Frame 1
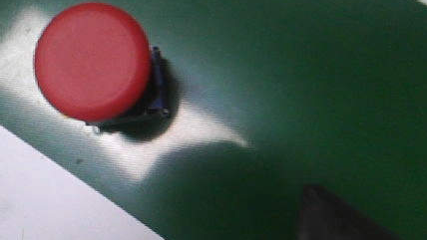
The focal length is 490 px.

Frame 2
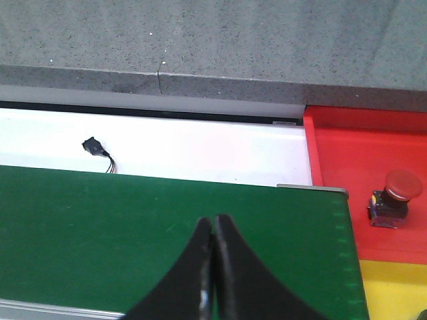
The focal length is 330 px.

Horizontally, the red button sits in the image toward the right.
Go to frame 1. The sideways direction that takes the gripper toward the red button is left.
